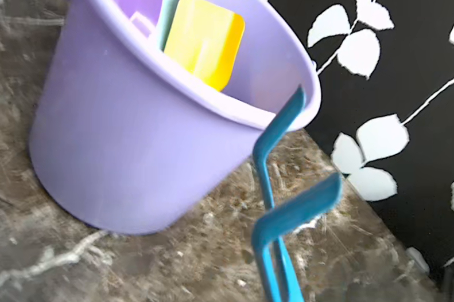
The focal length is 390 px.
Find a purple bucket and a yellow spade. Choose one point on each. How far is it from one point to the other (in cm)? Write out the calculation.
Purple bucket: at (139, 137), depth ≈ 24.8 cm
Yellow spade: at (204, 34), depth ≈ 37.5 cm
Difference across the image ≈ 8.8 cm
Depth difference = 37.5 − 24.8 = 12.7 cm
Total distance = √(difference across the image² + depth difference²) = √(8.8² + 12.7²) = 15.5 cm
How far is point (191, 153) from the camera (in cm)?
25.8
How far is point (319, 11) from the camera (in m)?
0.719
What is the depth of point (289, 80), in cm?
36.1
